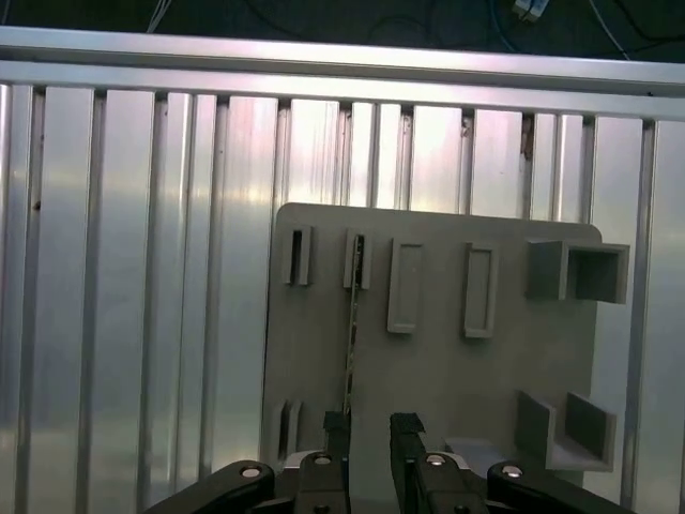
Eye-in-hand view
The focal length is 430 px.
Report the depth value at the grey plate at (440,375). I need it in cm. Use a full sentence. Seen from the camera, the grey plate at (440,375) lies at a depth of 27 centimetres.
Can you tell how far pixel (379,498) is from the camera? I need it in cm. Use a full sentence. Measured from the camera, pixel (379,498) is 27 centimetres away.
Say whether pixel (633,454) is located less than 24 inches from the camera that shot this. yes
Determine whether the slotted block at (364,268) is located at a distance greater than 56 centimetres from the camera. no
